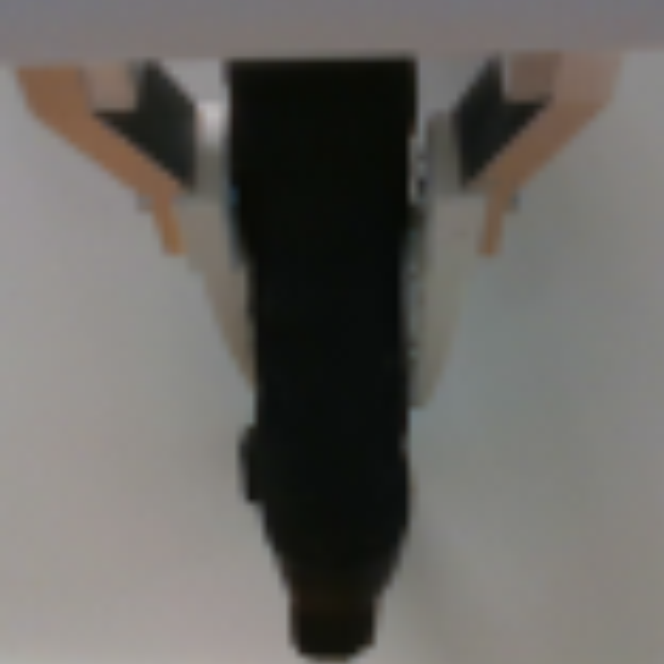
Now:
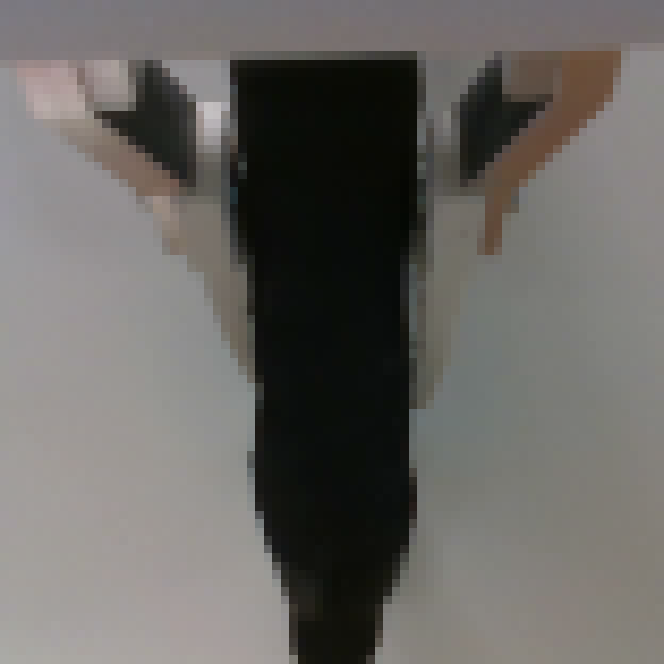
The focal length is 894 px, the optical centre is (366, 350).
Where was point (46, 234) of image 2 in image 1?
out of view
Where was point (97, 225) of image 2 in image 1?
out of view
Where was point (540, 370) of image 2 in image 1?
out of view
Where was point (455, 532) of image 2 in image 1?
out of view
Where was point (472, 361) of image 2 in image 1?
out of view
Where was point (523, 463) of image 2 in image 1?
out of view
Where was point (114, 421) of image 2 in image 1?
out of view
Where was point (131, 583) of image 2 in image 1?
out of view
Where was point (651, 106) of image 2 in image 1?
out of view
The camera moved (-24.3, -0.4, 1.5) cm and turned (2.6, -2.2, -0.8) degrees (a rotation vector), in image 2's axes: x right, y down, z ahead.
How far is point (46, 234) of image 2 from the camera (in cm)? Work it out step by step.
Same point in image 1: out of view, so can't triangulate
Depth: about 26.9 cm
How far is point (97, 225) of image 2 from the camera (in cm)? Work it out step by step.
Same point in image 1: out of view, so can't triangulate
Depth: about 27.0 cm
